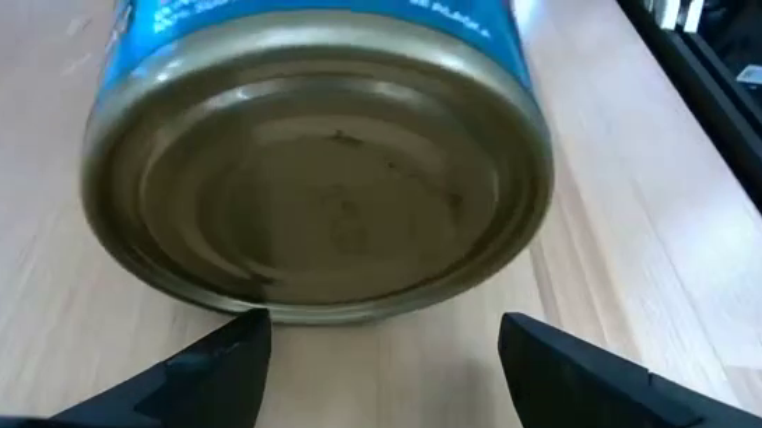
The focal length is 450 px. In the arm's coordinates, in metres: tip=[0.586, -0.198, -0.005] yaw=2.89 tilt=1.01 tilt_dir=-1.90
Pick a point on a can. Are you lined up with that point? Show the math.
Can: at (351, 158)
Where the gripper would land, going straight down: (374, 335)
Error right in the image ≈ -0.014 m
Error up in the image ≈ 0.002 m
Image right, in the arm's axes = (cos(yaw), sin(yaw)) = (cos(2.89), sin(2.89)) = (-0.969, 0.249)
Image up, in the arm's axes = (-sin(yaw), cos(yaw)) = (-0.249, -0.969)
Move = error right * image right + error up * image up = -0.014 * (-0.969, 0.249) + 0.002 * (-0.249, -0.969) = (0.013, -0.005) m
Goal = tip + move = (0.586, -0.198) + (0.013, -0.005) = (0.599, -0.203) m
Distance to move = sqrt(0.013^2 + (-0.005)^2) = 0.014 m
Lined up (within 0.02 m)? 0.014 < 0.02, so yes
